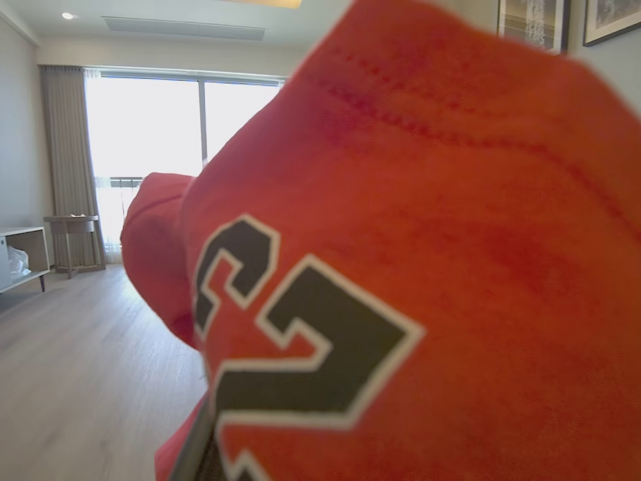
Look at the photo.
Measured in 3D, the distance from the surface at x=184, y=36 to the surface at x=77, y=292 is 2.5 meters.
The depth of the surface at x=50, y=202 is 2.7 meters.
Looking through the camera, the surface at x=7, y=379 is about 1.1 meters away.
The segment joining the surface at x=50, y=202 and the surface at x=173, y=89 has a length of 1.6 meters.
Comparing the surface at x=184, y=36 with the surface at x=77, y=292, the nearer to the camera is the surface at x=77, y=292.
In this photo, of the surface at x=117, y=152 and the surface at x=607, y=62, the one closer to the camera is the surface at x=607, y=62.
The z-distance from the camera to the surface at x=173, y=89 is 3.3 meters.
